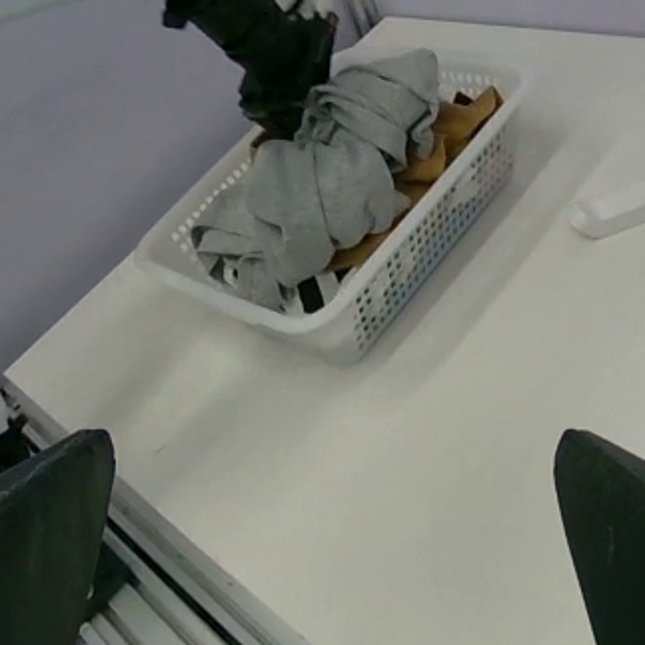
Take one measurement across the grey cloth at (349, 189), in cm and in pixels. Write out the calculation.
Actual size ≈ 11.1 cm
Opposite edges: (295, 138), (390, 227)
Apparent size = √((390 − 295)² + (227 − 138)²) = 130 px
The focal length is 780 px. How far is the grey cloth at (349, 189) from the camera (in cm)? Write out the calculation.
Depth = focal length × actual size / apparent size = 780 × 11.1 / 130 = 66.6 cm
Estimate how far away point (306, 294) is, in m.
0.66
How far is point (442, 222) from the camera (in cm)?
68.2
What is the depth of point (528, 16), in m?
0.94
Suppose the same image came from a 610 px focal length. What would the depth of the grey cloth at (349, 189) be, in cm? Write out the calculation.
Depth = focal length × actual size / apparent size = 610 × 11.1 / 130 = 52.1 cm
